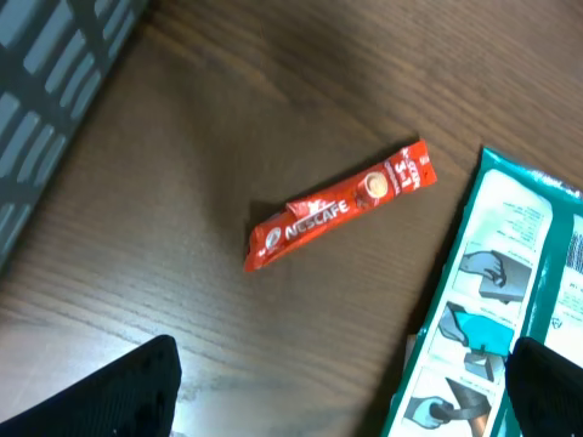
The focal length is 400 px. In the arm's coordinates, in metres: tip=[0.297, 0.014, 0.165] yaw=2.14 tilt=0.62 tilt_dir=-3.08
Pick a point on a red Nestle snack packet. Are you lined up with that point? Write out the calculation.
Red Nestle snack packet: pixel (311, 214)
Where the gripper would land, going straight down: (251, 288)
Gap right in the picture ≈ 0.037 m
Gap up in the picture ≈ 0.050 m
Picture right, in the arm's axes = (cos(yaw), sin(yaw)) = (cos(2.14), sin(2.14)) = (-0.539, 0.842)
Picture up, in the arm's axes = (-sin(yaw), cos(yaw)) = (-0.842, -0.539)
Move = gap right × picture right + gap up × picture up = 0.037 × (-0.539, 0.842) + 0.050 × (-0.842, -0.539) = (-0.062, 0.004) m
Goal = tip + move = (0.297, 0.014) + (-0.062, 0.004) = (0.235, 0.018) m
Length of the move = √((-0.062)² + 0.004²) = 0.062 m
Lined up (within 0.02 m)? 0.062 ≥ 0.02, so no
